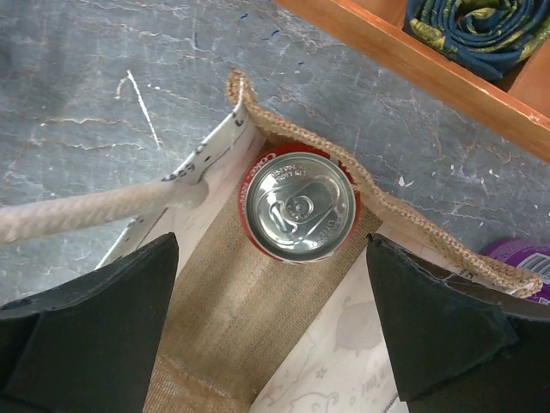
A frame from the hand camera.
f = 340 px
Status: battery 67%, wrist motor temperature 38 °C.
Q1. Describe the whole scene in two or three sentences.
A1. A can with a silver top and red sides stands inside an open woven bag or basket with a light rope handle, seen from above between two dark gripper fingers. The bag rests on a mottled grey surface. An orange-brown wooden tray holding a rolled patterned cloth is at the top right, and part of a purple object shows at the right edge.

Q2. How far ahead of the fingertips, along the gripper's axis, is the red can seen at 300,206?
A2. approximately 0.021m

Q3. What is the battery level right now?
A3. The battery is at 67%.

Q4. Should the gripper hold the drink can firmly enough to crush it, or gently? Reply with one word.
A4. Gently

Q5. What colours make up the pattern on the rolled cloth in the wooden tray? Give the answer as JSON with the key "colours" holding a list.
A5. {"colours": ["blue", "yellow-green"]}

